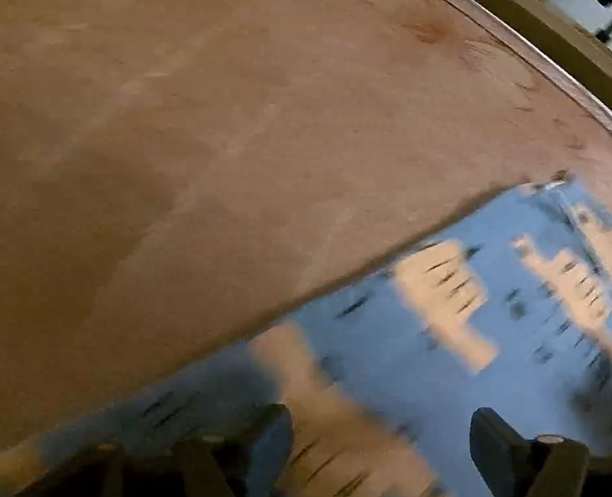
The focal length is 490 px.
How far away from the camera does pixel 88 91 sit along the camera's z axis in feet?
0.654

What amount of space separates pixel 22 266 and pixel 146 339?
5.5 cm

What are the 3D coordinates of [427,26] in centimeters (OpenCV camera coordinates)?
(9.2, -18.2, 35.4)

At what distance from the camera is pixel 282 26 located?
274 mm

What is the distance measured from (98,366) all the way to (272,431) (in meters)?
0.071

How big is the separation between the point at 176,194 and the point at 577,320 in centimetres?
21.3

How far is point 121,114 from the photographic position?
20.1 centimetres

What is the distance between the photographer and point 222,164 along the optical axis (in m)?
0.210

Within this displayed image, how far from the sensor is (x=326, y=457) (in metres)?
0.154

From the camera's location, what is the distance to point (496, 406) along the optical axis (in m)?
0.188

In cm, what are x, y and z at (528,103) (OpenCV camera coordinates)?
(18.0, -12.6, 36.0)

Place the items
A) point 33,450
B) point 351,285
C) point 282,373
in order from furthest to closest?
point 351,285 → point 282,373 → point 33,450

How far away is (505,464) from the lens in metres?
0.096

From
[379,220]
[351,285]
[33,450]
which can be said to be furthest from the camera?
[379,220]

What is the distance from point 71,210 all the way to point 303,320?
100 millimetres

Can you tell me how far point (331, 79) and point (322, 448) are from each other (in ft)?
0.657

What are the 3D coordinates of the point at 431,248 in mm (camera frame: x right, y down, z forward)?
(57, 0, 218)

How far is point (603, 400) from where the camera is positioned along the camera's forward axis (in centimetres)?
21.4

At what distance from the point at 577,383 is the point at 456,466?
9.3 cm

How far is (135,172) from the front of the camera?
7.53 inches

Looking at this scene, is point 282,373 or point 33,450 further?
point 282,373

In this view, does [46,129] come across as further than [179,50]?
No

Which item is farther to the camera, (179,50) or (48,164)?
(179,50)
